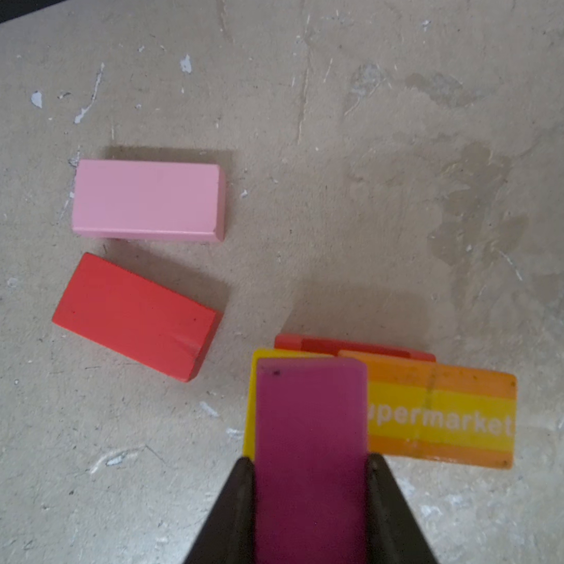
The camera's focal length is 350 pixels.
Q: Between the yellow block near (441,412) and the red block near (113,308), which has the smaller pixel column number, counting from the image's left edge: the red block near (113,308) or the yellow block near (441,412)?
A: the red block
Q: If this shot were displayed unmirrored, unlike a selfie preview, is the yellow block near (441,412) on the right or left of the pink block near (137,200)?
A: right
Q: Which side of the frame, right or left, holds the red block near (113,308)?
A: left
